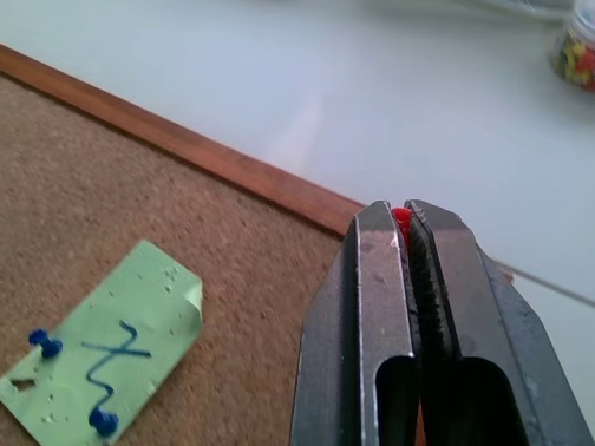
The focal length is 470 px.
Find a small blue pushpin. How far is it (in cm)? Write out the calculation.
Location: (39, 339)
Edge pixels: (33, 330), (57, 354)
Span in the image = √((57 - 33)² + (354 - 330)²) = 34 px
Real span ≈ 1.3 cm
Distance = focal length · real span / span in the image = 470 · 1.3 / 34 = 18.0 cm
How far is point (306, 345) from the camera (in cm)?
6.2
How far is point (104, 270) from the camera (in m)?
0.203
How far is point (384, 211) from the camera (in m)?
0.085
